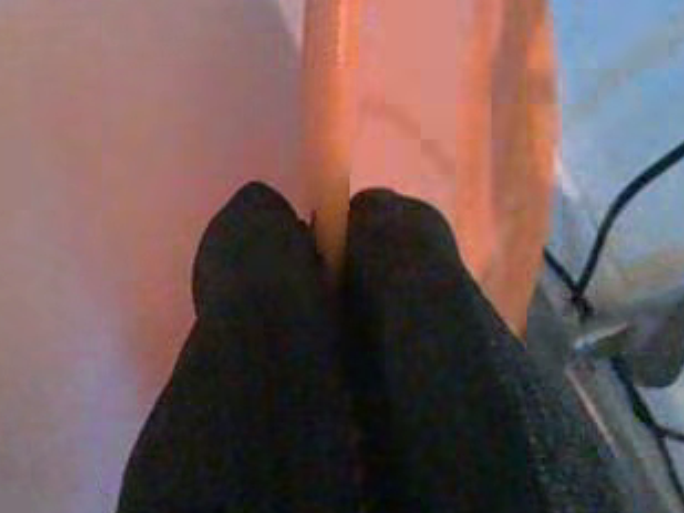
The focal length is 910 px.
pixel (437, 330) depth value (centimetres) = 7.2
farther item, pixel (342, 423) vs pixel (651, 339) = pixel (651, 339)
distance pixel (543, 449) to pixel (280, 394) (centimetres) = 1.9
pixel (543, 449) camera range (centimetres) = 6.6
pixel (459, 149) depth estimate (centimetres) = 21.2
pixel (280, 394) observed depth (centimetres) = 6.6
